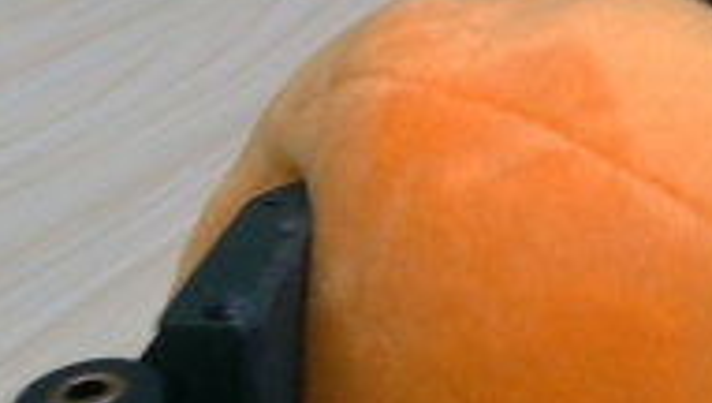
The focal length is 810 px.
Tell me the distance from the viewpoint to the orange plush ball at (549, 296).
Around 0.071 m.
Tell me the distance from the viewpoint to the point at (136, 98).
Around 0.308 m.
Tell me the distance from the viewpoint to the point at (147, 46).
Around 0.335 m.
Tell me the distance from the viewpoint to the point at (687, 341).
Around 0.068 m.
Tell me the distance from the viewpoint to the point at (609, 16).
Around 0.085 m.
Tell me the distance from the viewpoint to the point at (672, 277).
Around 0.069 m.
